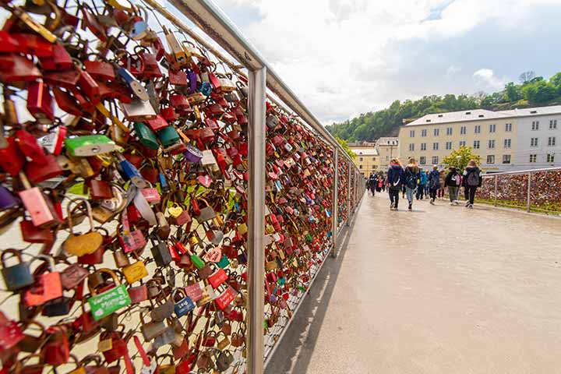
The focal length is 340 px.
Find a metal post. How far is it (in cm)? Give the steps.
Location: (335, 202)
Opposite edges: (333, 257), (336, 147)
Apparent size = √((336 − 333)² + (257 − 147)²) = 110 px
True size ≈ 118.0 cm
Depth = focal length × true size / apparent size = 340 × 118.0 / 110 = 364.7 cm
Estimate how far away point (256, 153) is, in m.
1.798
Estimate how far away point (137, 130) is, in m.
1.426
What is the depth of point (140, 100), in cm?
141.4
